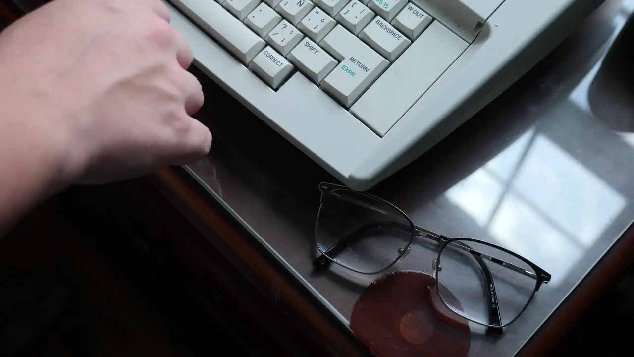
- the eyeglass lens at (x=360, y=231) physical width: 2.0 inches.
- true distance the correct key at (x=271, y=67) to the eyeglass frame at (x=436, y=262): 5.5 inches.
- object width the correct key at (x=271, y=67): 0.6 inches.
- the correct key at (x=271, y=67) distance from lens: 18.3 inches.
